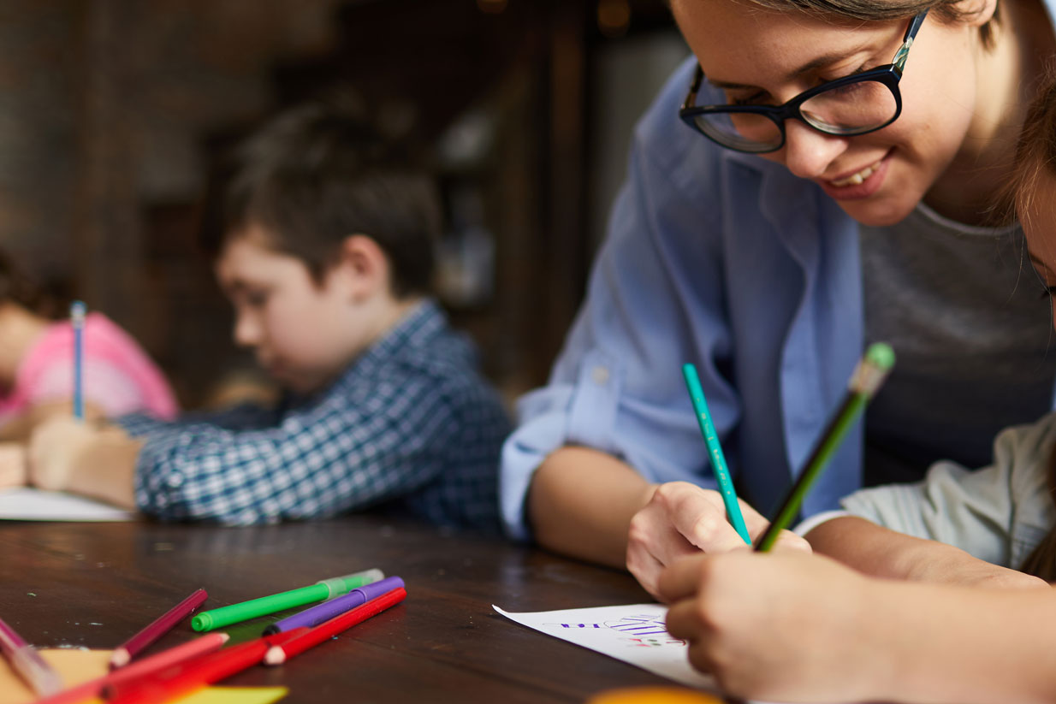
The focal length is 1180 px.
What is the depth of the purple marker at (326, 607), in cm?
84.1
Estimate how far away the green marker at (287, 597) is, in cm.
87.3
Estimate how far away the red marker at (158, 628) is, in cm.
79.2
